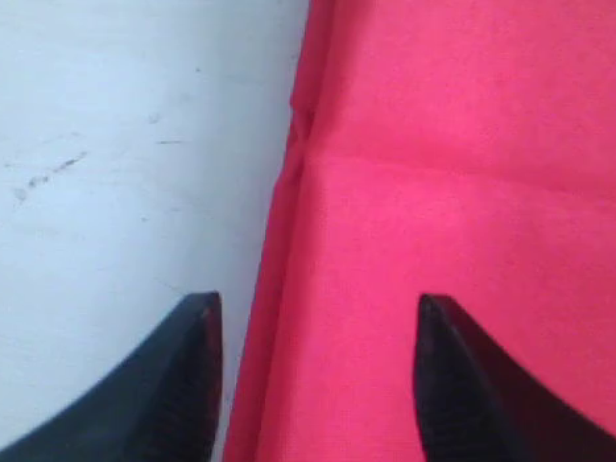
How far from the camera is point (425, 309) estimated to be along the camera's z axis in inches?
4.40

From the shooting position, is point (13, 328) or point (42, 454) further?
point (13, 328)

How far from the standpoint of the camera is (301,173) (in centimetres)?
21.5

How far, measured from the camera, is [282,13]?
0.673ft

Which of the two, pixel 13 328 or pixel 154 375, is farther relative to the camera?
pixel 13 328

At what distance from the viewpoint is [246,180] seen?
0.712ft

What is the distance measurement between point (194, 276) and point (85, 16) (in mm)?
93

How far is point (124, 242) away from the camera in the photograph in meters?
0.223

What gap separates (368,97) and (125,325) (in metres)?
0.114

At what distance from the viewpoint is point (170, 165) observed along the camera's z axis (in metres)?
0.217

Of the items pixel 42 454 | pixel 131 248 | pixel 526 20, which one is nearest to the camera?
pixel 42 454

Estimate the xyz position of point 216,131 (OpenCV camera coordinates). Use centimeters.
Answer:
(-3.0, -3.3, 21.4)

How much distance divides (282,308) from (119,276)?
0.057m

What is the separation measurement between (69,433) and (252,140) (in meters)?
0.149

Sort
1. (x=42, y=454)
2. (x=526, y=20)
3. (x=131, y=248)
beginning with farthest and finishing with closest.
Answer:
(x=131, y=248) > (x=526, y=20) > (x=42, y=454)

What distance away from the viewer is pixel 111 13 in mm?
207

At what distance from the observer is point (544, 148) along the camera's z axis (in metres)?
0.210

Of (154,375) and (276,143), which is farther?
(276,143)

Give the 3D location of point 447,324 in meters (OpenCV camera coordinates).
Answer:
(0.022, 0.015, 0.104)

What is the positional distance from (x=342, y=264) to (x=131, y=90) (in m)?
0.090

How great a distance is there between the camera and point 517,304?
0.732ft

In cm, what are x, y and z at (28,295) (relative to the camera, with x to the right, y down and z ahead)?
(-9.5, 2.1, 22.8)
